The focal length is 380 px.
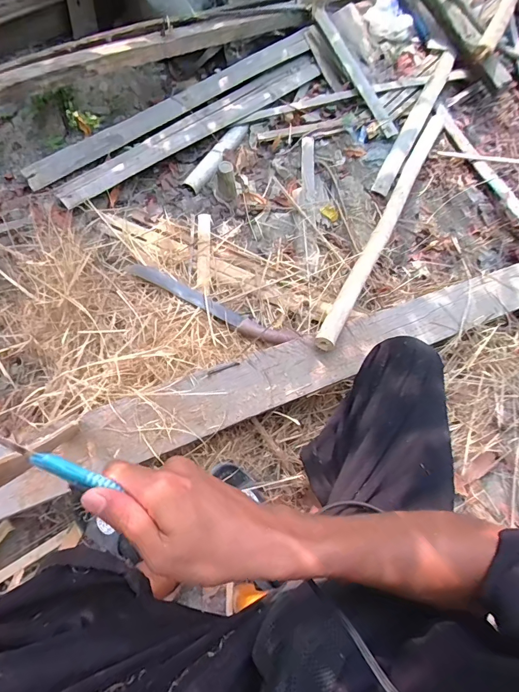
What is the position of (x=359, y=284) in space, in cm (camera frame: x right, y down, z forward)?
(19.7, -12.1, 74.9)

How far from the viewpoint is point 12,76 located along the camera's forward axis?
33.44 inches

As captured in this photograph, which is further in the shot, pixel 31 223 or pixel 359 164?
pixel 359 164

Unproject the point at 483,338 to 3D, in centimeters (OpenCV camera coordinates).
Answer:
(47.3, -1.6, 80.2)

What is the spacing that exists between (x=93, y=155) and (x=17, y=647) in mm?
1039

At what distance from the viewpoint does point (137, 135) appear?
1032mm

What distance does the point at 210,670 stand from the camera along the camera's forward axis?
37.6 centimetres

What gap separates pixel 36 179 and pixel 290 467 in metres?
0.94

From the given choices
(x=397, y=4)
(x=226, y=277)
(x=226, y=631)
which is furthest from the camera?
(x=397, y=4)

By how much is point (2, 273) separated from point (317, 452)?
0.71 metres

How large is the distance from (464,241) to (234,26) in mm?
880

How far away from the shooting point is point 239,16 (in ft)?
3.54

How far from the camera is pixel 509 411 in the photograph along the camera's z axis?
817 millimetres

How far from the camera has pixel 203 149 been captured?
42.20 inches

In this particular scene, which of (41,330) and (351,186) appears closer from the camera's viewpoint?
(41,330)

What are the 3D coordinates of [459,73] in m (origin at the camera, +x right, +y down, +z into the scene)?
(0.644, -0.877, 1.223)

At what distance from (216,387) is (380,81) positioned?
1.13 m

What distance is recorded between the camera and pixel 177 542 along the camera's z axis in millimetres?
231

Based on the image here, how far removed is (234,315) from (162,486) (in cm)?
61.6

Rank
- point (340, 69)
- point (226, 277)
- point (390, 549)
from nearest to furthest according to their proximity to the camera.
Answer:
point (390, 549), point (226, 277), point (340, 69)

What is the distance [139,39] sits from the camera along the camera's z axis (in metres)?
0.96

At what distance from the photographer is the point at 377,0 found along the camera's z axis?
1.28 m

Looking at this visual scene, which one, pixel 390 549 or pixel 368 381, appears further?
pixel 368 381
